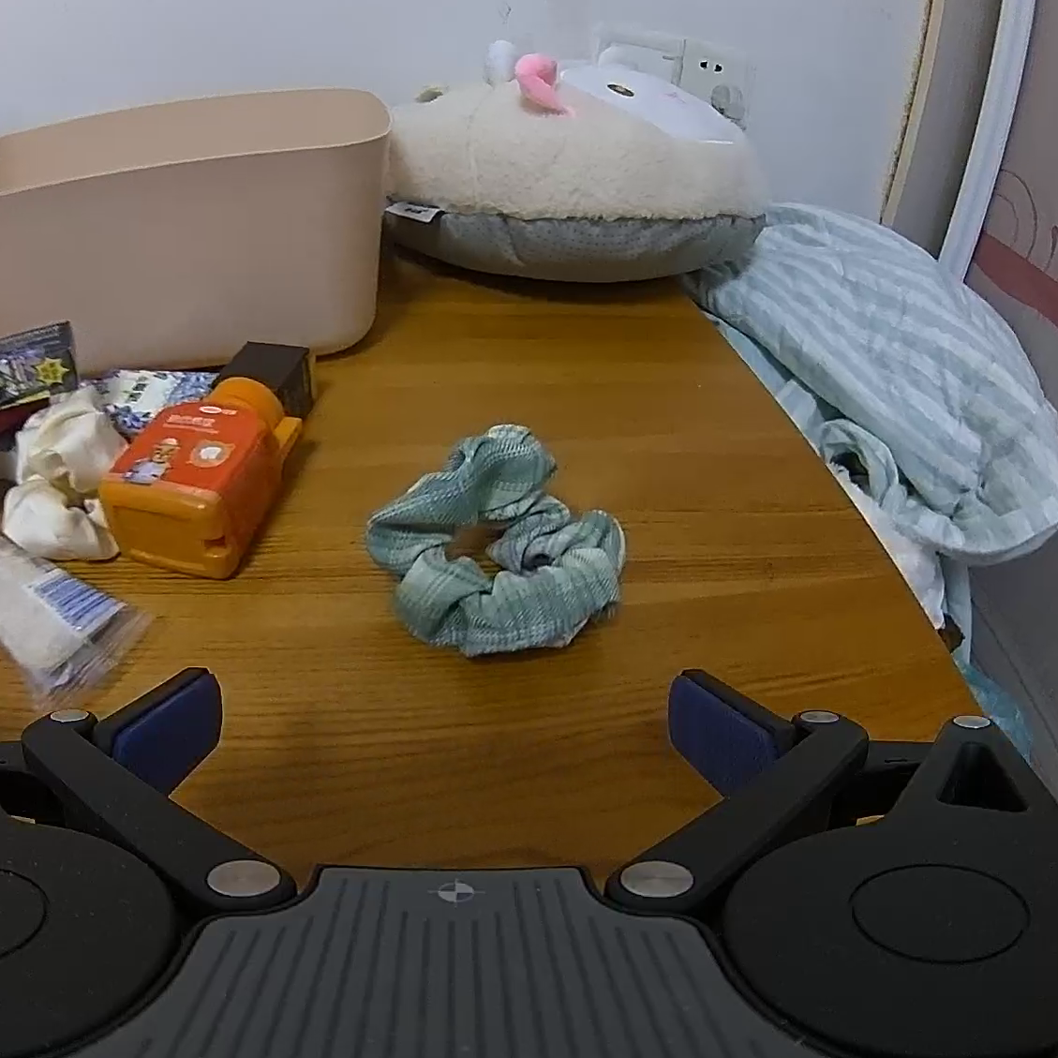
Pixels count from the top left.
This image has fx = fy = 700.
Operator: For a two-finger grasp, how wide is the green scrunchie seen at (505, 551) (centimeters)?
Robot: roughly 7 cm
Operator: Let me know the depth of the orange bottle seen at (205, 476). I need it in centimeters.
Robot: Its depth is about 23 cm.
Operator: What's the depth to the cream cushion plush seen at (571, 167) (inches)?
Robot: Close to 14 in.
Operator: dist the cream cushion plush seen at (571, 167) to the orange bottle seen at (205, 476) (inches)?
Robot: It's about 10 in.
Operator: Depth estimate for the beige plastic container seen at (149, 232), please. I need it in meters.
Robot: The depth is 0.27 m.
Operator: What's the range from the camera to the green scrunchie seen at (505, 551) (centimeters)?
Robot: The depth is 24 cm.
